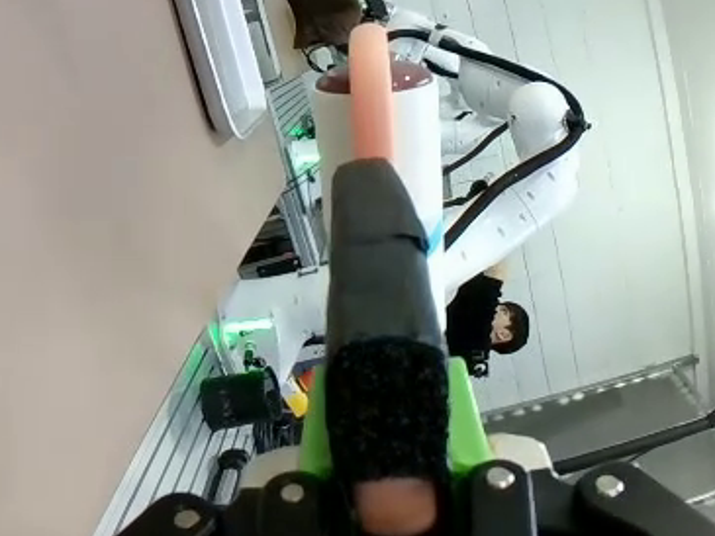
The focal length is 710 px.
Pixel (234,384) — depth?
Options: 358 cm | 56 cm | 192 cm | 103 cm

103 cm

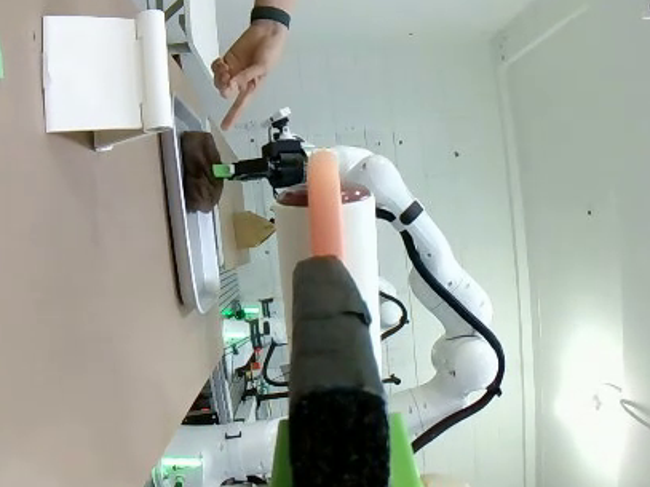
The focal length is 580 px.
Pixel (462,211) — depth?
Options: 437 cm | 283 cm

437 cm

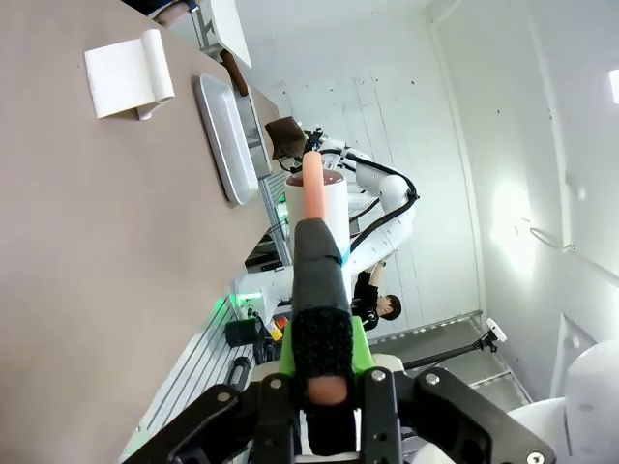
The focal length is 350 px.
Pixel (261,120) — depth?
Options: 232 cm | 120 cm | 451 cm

232 cm

